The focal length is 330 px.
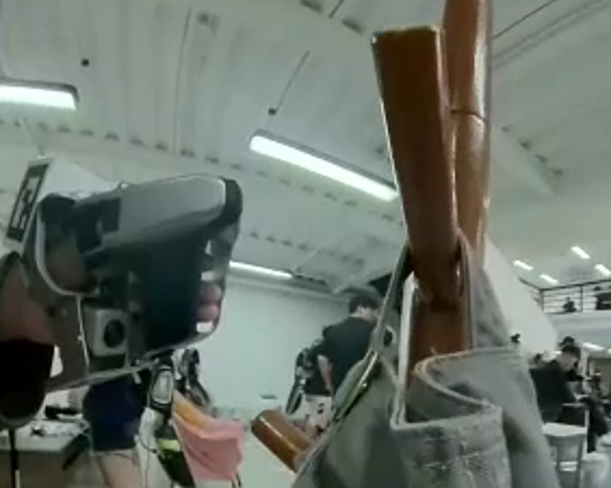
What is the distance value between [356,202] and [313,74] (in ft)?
5.524

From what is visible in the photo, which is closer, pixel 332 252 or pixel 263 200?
pixel 263 200

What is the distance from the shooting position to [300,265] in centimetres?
557.9

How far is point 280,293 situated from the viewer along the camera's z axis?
18.696 ft

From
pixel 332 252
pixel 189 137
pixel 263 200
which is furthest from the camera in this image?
pixel 332 252

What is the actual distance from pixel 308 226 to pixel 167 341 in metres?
4.229

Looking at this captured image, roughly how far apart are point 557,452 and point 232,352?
15.545 feet

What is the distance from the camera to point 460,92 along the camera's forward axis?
7.08 inches

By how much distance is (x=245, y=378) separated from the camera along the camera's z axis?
5.109 m

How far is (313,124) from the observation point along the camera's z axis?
2709mm

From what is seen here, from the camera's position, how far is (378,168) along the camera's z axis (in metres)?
3.018

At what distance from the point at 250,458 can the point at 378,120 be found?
3648 mm

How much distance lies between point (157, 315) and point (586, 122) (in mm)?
2574

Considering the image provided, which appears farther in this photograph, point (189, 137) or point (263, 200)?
point (263, 200)

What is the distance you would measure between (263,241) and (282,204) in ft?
4.131

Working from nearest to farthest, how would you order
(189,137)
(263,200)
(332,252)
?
(189,137) → (263,200) → (332,252)

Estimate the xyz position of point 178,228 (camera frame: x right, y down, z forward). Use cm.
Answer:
(-6.9, -1.0, 19.8)

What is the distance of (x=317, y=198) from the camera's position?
3740 mm

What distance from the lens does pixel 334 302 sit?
5824mm

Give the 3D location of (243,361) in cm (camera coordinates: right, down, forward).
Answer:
(-103.8, 173.8, 520.3)

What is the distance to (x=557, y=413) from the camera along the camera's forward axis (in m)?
2.069

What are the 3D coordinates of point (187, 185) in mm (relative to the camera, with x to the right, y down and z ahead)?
(-64, -33, 197)
